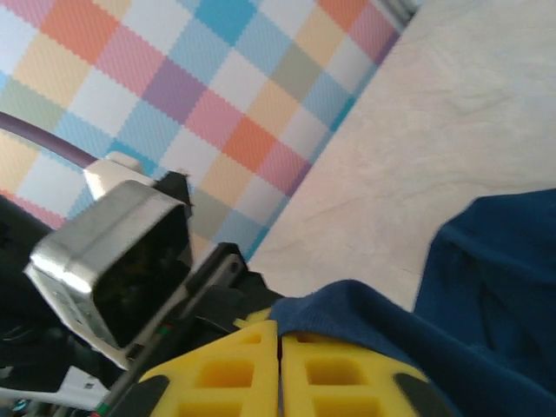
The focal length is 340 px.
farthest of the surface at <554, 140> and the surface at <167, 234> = the surface at <554, 140>
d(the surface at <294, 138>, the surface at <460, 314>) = 50.2 centimeters
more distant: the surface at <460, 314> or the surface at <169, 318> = the surface at <460, 314>
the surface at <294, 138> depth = 72.9 centimeters
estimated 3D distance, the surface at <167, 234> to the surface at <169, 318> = 5.7 centimeters
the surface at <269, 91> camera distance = 68.3 centimeters
